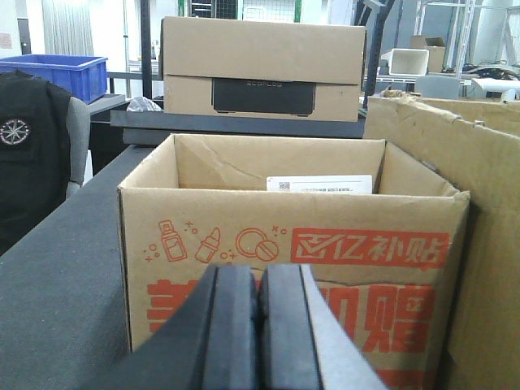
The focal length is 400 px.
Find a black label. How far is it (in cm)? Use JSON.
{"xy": [263, 97], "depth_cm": 103.0}
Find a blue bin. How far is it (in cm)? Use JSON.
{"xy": [64, 73], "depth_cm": 153.2}
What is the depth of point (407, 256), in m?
0.243
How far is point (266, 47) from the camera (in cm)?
97.8
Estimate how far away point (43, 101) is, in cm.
108.4
